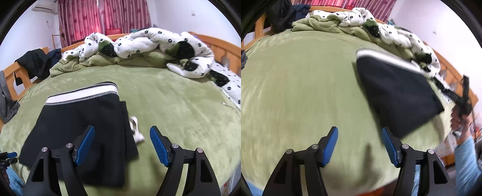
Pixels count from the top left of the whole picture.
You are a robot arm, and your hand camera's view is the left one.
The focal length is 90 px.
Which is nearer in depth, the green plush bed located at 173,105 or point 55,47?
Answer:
the green plush bed located at 173,105
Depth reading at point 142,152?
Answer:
0.175 m
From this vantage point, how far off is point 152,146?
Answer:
0.181 m
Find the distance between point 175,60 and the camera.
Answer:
0.512 m
